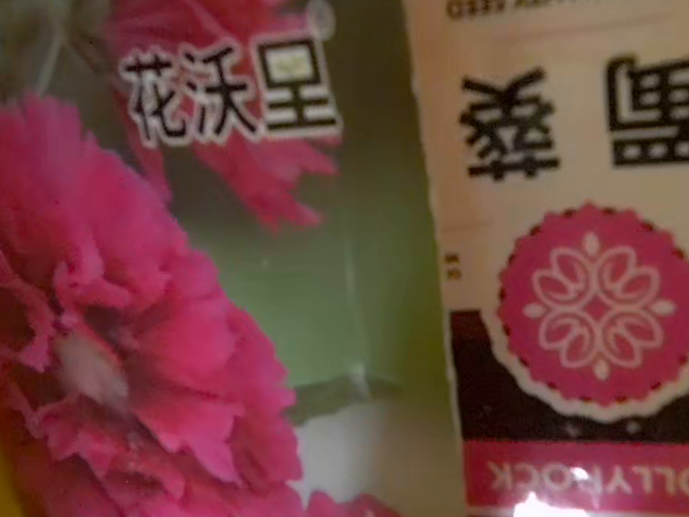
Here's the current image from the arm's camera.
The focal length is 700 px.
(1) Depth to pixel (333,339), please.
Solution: approx. 8.6 cm
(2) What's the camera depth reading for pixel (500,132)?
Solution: approx. 7.6 cm
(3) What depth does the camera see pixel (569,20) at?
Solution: approx. 6.9 cm
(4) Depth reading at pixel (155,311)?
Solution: approx. 9.6 cm
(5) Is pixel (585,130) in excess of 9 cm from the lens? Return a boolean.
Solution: false
